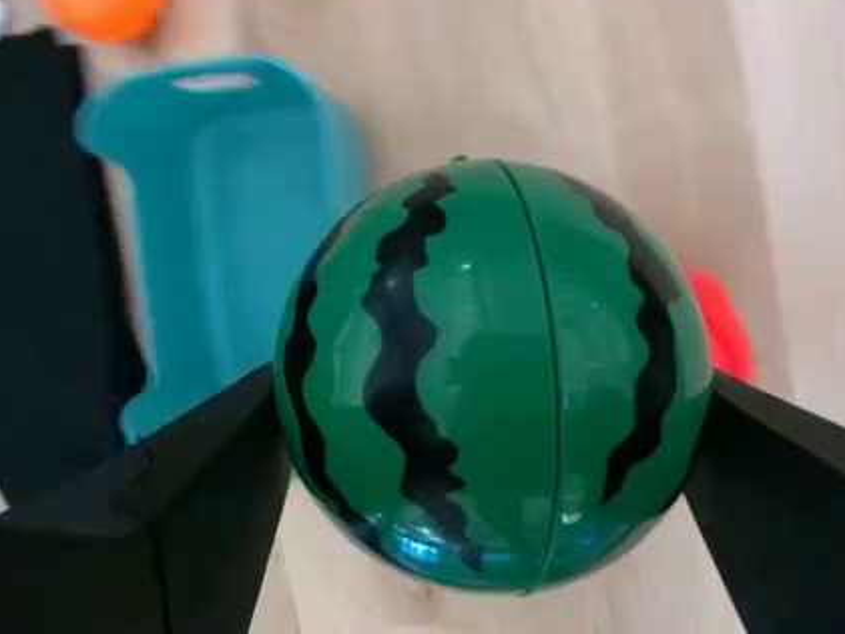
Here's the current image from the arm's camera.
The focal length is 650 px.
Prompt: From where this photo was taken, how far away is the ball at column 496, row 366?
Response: approximately 67 mm

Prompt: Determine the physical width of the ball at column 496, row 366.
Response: approximately 51 mm

